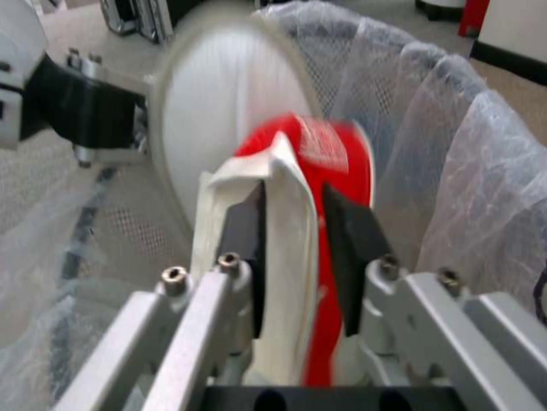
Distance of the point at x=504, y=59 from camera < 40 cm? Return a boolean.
false
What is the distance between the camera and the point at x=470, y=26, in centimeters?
about 115.6 cm
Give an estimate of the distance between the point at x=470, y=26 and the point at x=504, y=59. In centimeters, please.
about 25.7 cm
